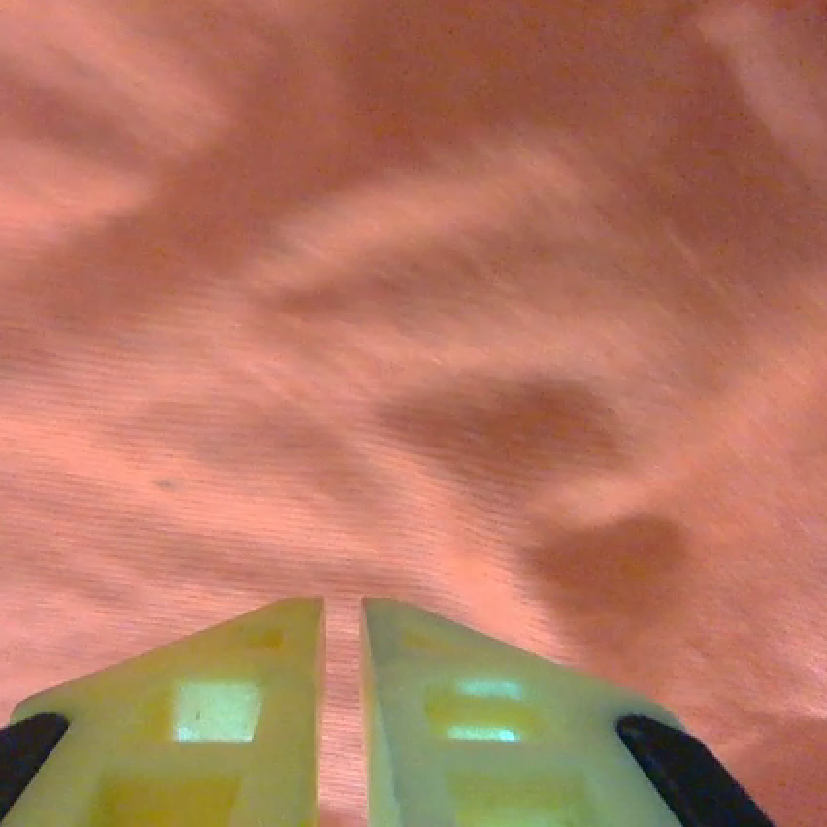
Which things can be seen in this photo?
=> A pinkish-orange cloth and two gripper fingers
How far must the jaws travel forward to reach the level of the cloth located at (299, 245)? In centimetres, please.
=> 4.0 cm
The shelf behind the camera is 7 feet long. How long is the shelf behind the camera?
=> The shelf behind the camera is 7 feet long.
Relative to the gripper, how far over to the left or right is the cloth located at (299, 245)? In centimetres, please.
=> 0.7 cm left
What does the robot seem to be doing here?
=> It seems to be handling or getting ready to grasp a wrinkled fabric.
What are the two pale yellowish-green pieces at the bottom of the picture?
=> Gripper fingers
